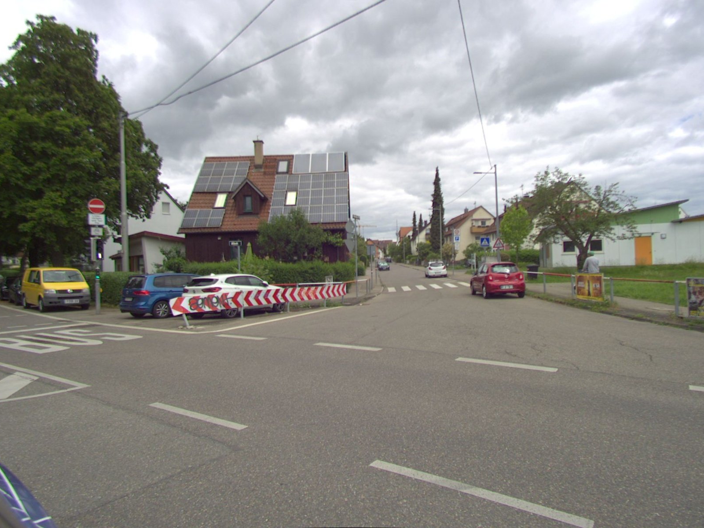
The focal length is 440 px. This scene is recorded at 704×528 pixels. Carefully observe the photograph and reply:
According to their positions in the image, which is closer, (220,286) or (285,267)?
(220,286)

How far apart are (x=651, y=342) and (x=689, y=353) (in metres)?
0.93

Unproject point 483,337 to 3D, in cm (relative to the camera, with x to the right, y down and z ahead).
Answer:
(272, 148, 910)

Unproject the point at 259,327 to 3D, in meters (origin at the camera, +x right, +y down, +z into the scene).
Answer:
(-2.52, 1.68, 12.01)

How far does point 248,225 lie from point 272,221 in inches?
154

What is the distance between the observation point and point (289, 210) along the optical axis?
2729 cm

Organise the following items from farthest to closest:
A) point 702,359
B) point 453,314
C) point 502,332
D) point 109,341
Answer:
point 453,314 > point 109,341 > point 502,332 > point 702,359

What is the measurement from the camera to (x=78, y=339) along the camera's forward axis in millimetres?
11189

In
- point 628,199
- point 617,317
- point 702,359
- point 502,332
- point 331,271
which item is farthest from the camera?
point 628,199

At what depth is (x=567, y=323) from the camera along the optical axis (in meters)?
10.8

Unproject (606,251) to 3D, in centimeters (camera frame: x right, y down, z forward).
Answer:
(1999, -98, 3431)

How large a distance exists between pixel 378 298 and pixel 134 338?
14.7 metres

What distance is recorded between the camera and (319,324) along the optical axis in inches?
477

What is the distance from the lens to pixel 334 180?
2925 cm

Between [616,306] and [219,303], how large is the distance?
11964 mm

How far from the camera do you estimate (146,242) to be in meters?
31.3

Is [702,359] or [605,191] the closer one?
[702,359]

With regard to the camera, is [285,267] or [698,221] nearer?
[285,267]

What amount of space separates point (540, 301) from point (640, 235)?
55.0ft

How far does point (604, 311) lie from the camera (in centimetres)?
1280

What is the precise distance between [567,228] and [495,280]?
1377 centimetres

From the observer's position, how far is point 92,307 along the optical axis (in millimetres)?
21941

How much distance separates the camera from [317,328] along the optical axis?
11228 mm
